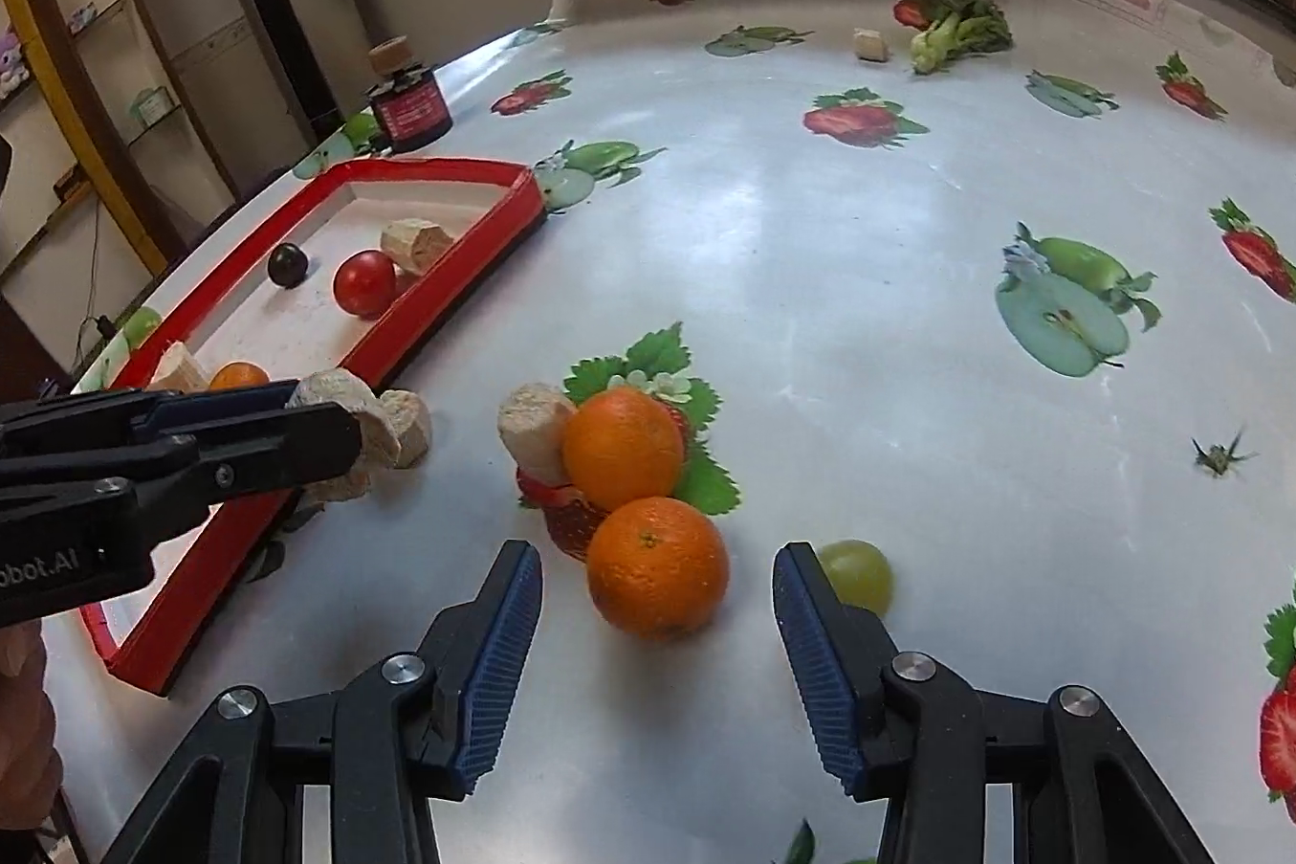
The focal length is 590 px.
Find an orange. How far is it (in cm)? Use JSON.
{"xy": [657, 563], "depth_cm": 13.1}
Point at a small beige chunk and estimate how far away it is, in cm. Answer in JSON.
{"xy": [179, 372], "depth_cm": 23.9}
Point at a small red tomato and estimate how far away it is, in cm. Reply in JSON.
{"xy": [364, 281], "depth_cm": 24.9}
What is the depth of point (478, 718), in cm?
7.5
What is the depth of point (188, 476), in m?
0.094
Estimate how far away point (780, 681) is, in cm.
13.6
